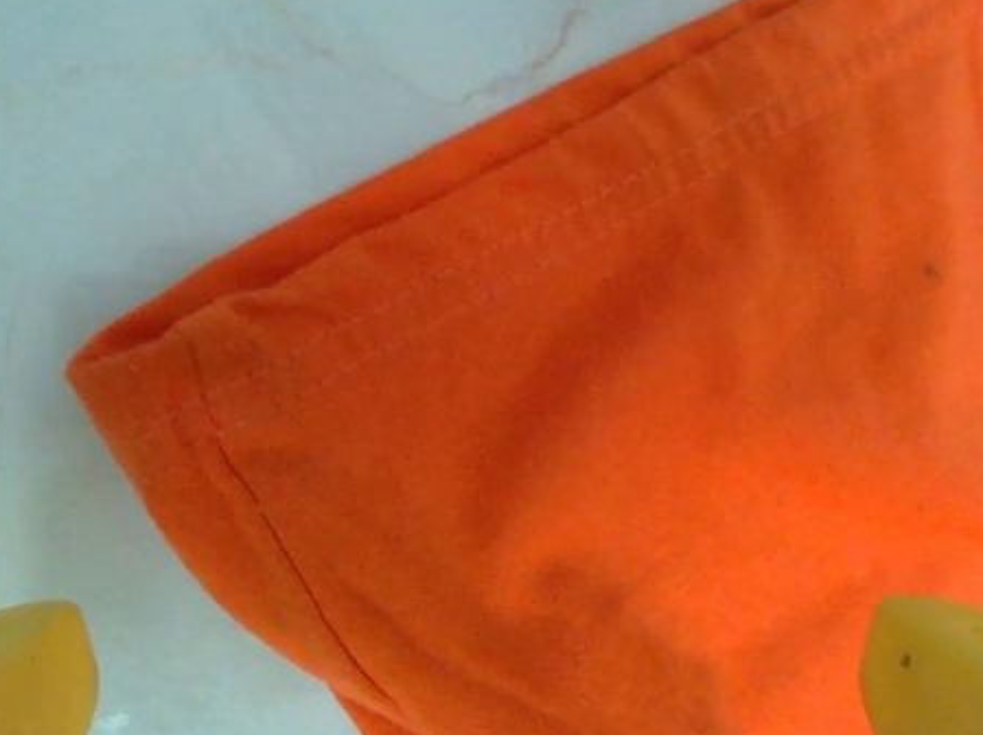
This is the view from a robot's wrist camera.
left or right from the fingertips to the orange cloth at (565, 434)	right
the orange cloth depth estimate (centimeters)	14
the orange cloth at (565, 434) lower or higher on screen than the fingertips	higher
